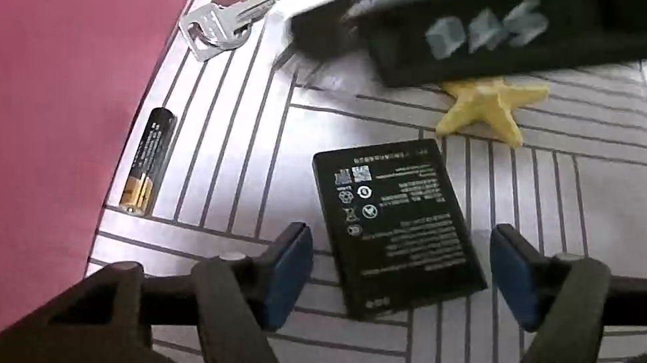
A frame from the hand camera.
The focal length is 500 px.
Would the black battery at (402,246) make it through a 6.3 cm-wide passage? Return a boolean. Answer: True
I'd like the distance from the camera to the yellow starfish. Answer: 20.7 cm
